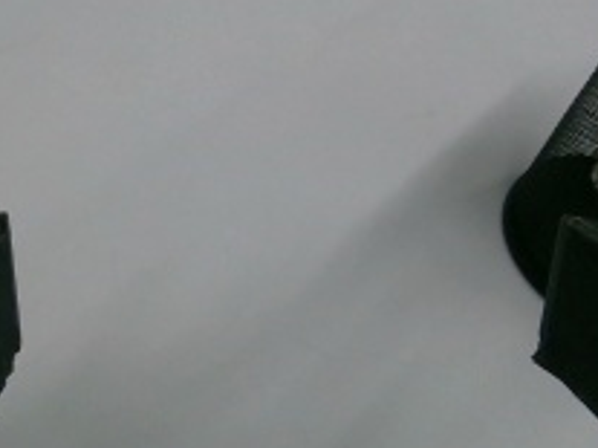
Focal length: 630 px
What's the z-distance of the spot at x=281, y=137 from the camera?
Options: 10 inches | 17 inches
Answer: 10 inches
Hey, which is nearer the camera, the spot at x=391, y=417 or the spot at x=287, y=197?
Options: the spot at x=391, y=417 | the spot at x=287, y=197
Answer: the spot at x=391, y=417
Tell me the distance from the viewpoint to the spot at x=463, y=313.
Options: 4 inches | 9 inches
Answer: 9 inches
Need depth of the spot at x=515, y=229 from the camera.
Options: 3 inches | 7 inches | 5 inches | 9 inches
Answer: 9 inches
